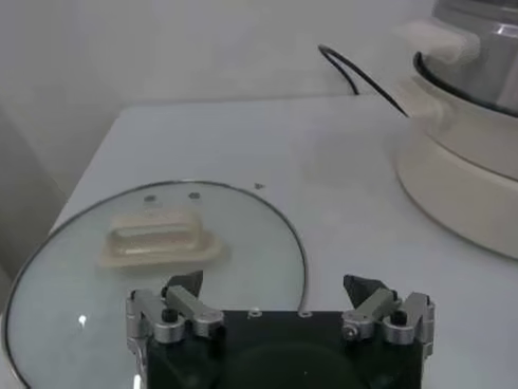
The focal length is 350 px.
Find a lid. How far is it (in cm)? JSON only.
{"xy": [65, 339], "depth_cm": 28.0}
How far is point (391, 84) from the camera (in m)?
0.639
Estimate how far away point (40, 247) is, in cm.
35.9
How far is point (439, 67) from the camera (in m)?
0.329
